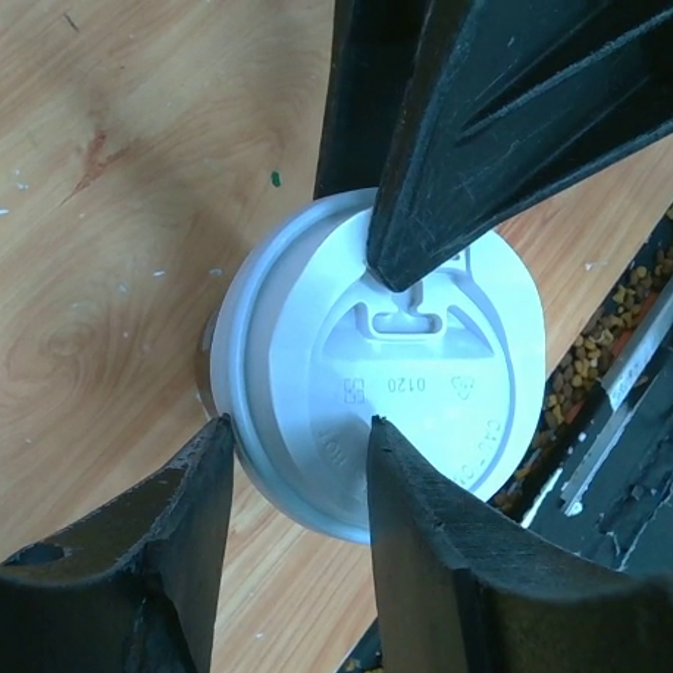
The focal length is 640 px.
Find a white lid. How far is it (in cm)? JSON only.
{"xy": [338, 351], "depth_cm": 14.5}
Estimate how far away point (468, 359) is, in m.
0.155
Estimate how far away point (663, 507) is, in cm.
32.8
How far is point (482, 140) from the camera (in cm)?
13.2
